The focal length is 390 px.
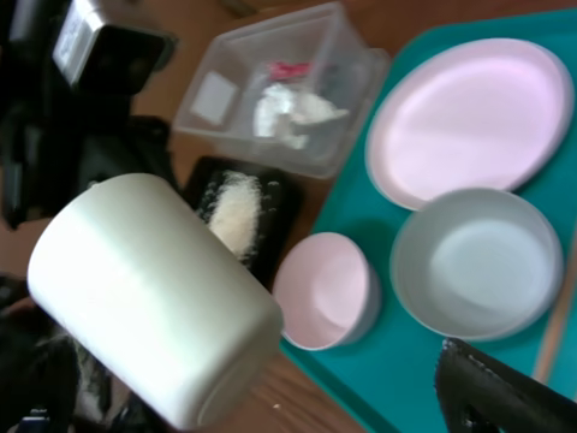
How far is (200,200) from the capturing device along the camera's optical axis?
716 mm

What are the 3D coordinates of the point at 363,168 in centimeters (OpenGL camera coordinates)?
(8.9, 5.7, -47.7)

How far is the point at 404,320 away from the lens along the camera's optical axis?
377 millimetres

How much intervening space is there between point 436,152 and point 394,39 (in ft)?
0.66

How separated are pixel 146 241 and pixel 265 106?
1.602ft

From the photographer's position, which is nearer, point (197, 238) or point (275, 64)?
point (197, 238)

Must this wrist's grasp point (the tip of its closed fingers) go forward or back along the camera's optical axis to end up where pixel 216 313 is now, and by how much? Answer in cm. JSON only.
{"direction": "forward", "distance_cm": 3.5}

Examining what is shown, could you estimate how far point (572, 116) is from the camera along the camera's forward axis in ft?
1.13

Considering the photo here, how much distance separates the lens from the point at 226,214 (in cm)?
64.4

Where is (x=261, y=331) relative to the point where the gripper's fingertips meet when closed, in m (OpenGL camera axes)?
(-0.002, -0.006, -0.043)

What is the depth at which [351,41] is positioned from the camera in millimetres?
478

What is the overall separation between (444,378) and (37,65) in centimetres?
26.5

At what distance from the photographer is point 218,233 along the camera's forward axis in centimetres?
64.1

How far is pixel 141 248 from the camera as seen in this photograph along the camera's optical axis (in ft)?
0.43

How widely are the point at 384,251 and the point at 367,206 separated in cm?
6.2

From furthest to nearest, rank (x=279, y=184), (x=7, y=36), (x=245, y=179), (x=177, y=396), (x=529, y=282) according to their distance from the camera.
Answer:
(x=245, y=179) → (x=279, y=184) → (x=529, y=282) → (x=7, y=36) → (x=177, y=396)

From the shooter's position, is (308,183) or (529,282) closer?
(529,282)

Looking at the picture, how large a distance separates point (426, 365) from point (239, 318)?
0.898ft

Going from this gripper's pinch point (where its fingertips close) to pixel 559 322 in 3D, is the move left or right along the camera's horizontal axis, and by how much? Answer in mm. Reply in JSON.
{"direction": "right", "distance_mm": 204}

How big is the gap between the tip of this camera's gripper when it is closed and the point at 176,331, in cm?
4.2

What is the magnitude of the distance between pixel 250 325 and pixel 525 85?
370 millimetres

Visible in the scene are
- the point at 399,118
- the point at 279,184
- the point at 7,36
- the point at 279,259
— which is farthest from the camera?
the point at 279,184

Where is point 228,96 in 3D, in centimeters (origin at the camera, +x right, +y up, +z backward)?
(-11.1, 22.2, -71.6)

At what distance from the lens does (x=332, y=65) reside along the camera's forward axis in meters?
0.46

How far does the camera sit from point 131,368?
0.13 m

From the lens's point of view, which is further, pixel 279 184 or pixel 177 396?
pixel 279 184

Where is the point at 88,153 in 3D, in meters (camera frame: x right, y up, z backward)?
(-0.101, 0.032, -0.189)
